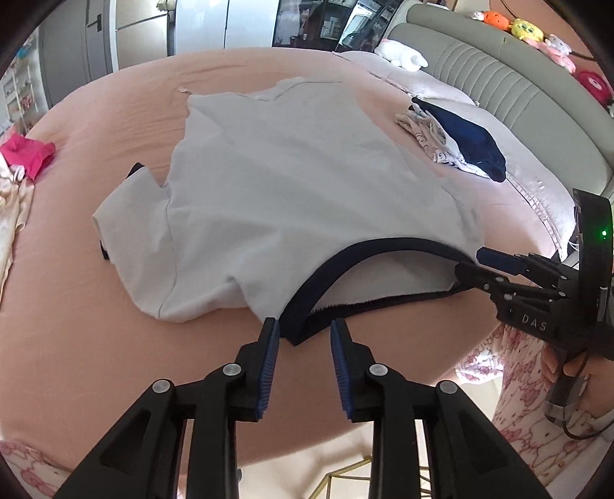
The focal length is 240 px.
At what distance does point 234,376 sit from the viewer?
0.224 ft

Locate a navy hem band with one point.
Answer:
(345, 261)

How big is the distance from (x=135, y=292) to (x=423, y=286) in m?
0.258

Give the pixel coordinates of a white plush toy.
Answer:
(403, 57)

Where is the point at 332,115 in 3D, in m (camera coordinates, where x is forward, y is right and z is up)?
(0.390, 0.047, 0.248)

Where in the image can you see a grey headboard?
[499, 88]

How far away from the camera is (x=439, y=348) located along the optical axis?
0.185 m

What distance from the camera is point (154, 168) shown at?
0.249 meters

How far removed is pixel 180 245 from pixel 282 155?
0.559 ft

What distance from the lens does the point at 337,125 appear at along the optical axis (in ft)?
1.202

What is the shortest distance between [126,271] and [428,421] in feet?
0.710

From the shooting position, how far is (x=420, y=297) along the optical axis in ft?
0.683

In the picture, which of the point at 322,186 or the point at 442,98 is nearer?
the point at 322,186

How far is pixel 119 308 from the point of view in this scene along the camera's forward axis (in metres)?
0.153

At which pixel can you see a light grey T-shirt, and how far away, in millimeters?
(288,191), 237 millimeters

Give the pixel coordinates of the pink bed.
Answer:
(76, 307)

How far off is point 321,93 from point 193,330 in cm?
48.5

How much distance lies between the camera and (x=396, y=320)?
19.4 cm

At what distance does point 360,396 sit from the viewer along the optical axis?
66mm

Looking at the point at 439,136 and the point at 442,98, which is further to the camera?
the point at 442,98

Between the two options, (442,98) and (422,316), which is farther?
(442,98)

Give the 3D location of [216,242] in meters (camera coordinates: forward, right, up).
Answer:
(0.181, -0.072, 0.006)
